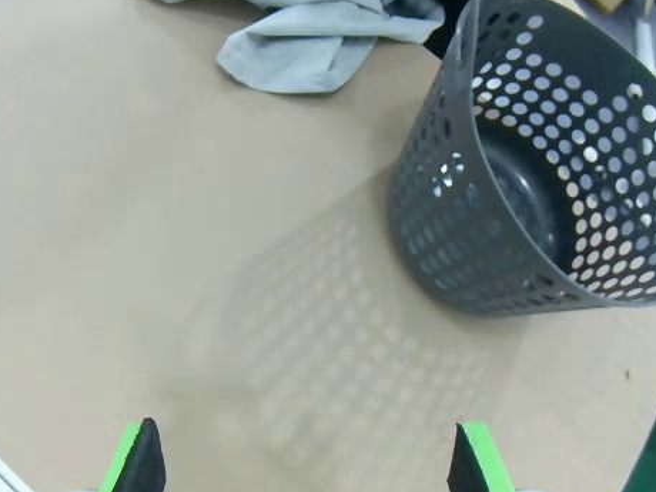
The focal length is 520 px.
Q1. depth check: the training pants at pixel x=280, y=6 vs point x=652, y=488, which is farther
a. point x=652, y=488
b. the training pants at pixel x=280, y=6
A1. a

Q2. Quick one: depth of point x=400, y=427?
a. 164 millimeters
b. 263 millimeters
c. 420 millimeters
d. 673 millimeters
A2. c

Q3. Camera-wise, point x=496, y=39 or point x=648, y=288, which is closer?
a. point x=648, y=288
b. point x=496, y=39
A3. a

